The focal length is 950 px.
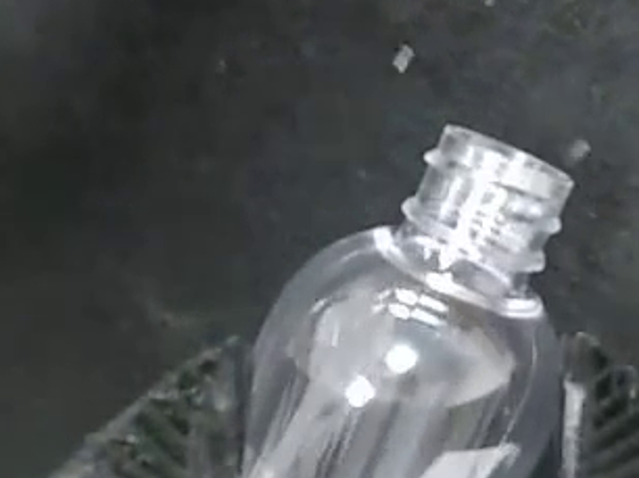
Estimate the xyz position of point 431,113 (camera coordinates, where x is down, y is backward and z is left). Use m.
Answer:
(-0.018, -0.137, -0.016)

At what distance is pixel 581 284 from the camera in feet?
0.459

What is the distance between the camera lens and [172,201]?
14.6 cm

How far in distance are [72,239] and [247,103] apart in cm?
3.5

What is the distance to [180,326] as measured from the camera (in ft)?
0.494

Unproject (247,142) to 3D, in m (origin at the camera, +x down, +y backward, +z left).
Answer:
(-0.014, -0.142, 0.011)

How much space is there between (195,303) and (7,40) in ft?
0.157

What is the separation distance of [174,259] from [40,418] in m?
0.036

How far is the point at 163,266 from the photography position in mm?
148

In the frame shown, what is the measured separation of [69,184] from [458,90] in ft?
0.199

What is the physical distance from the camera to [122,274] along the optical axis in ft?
0.491

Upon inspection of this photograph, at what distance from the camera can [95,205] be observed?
0.484 ft

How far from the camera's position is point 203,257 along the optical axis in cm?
14.7

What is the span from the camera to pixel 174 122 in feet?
0.468

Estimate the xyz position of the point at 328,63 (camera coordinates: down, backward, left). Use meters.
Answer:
(-0.025, -0.137, -0.001)

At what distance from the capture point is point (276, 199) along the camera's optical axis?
0.470ft

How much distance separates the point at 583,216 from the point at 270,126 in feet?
0.158
